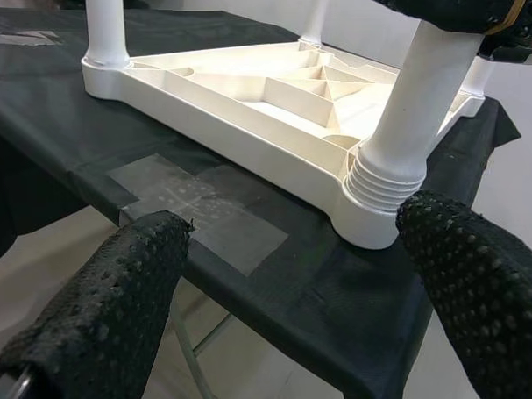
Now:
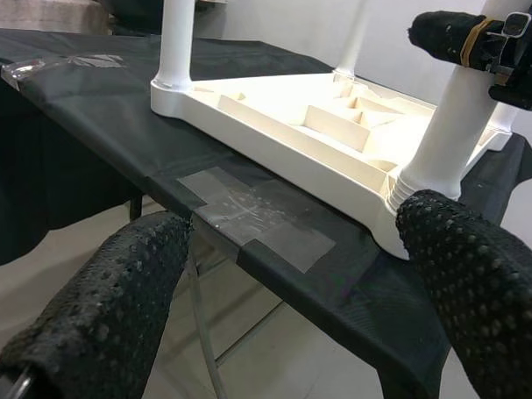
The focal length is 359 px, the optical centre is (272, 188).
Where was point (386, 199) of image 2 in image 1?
[343, 181]
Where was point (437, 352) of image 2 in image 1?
[398, 360]
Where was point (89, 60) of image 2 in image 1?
[15, 38]
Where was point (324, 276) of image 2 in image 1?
[271, 278]
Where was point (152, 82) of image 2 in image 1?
[83, 60]
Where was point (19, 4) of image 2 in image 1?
out of view
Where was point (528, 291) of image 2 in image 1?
on the gripper
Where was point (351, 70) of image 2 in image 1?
[317, 38]
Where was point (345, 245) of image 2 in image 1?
[299, 237]
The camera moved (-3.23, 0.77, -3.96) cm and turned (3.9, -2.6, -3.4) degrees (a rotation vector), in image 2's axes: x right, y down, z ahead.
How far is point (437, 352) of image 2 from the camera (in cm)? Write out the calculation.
In image 1: (398, 360)
Lens distortion: small
Without the rotation = (398, 360) rotated by (-3.9, 2.6, 3.4) degrees = (410, 403)
Disparity in y = 403 - 352 = 51 px
Pixels from centre = 403 - 188 = 215 px
Depth = (focal length * move down - pixels from centre * move ahead) / disparity = (359 * 0.77 - 215 * (-3.96)) / 51 = (276.43 - (-851.4)) / 51 = 1127.83 / 51 = 22.1 cm
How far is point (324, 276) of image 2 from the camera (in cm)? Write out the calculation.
In image 1: (271, 278)
Lens distortion: small
Without the rotation = (271, 278) rotated by (-3.9, 2.6, 3.4) degrees = (281, 305)
Disparity in x = 281 - 324 = -43 px
Pixels from centre = 281 - 272 = 9 px
Depth = (focal length * move right - pixels from centre * move ahead) / disparity = (359 * (-3.23) - 9 * (-3.96)) / (-43) = (-1159.57 - (-35.64)) / (-43) = -1123.93 / (-43) = 26.1 cm
